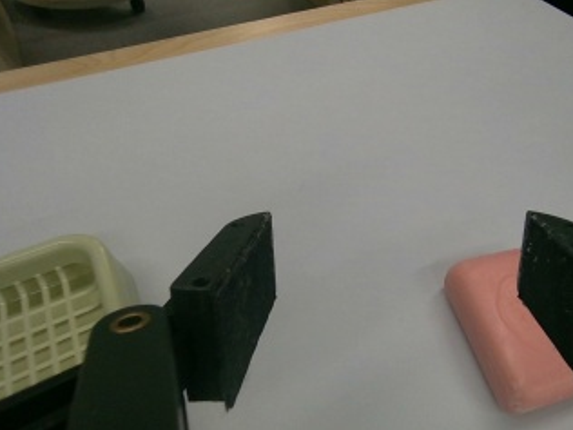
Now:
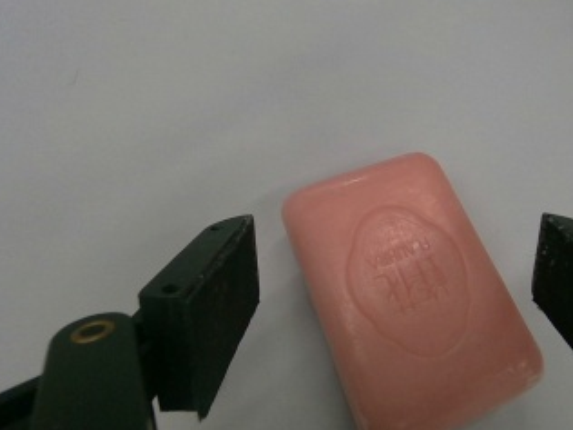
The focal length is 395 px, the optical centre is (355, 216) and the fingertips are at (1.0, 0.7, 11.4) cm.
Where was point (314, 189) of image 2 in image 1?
[473, 259]
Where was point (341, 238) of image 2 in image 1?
[492, 287]
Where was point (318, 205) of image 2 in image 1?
[478, 267]
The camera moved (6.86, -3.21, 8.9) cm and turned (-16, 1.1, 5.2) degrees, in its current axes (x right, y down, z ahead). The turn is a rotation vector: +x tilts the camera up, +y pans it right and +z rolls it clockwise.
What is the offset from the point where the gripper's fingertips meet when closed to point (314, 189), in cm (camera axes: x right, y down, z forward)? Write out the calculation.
Match in image 1: (473, 259)
Lens distortion: small
With the camera's turn undone = (473, 259) rotated by (16, -1.1, -5.2) degrees = (465, 137)
Shift in x = 465 - 314 = 151 px
Pixels from centre = 465 - 355 = 110 px
Depth = (focal length * move right - pixels from centre * move ahead) / shift = (395 * 6.86 - 110 * 8.9) / 151 = (2709.7 - 979) / 151 = 1730.7 / 151 = 11.5 cm
Right of the camera = (x - centre x) * depth / focal length = (314 - 355) * 11.5 / 395 = -1.2 cm
Down from the camera = (y - centre y) * depth / focal length = (189 - 216) * 11.5 / 395 = -0.8 cm
From the fingertips = (right, down, depth) - fingertips = (-1.2, -0.8, 11.5) - (1.0, 0.7, 11.4) = (-2.2, -1.5, 0.1) cm
Is that point where the fingertips would close? maybe
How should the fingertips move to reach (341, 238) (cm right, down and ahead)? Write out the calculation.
Match in image 1: (492, 287)
Lens distortion: small
With the camera's turn undone = (492, 287) rotated by (16, -1.1, -5.2) degrees = (483, 164)
Shift in x = 483 - 341 = 142 px
Pixels from centre = 483 - 355 = 128 px
Depth = (focal length * move right - pixels from centre * move ahead) / shift = (395 * 6.86 - 128 * 8.9) / 142 = (2709.7 - 1139.2) / 142 = 1570.5 / 142 = 11.1 cm
Right of the camera = (x - centre x) * depth / focal length = (341 - 355) * 11.1 / 395 = -0.4 cm
Down from the camera = (y - centre y) * depth / focal length = (238 - 216) * 11.1 / 395 = 0.6 cm
From the fingertips = (right, down, depth) - fingertips = (-0.4, 0.6, 11.1) - (1.0, 0.7, 11.4) = (-1.4, -0.1, -0.3) cm
Is that point where the fingertips would close? yes
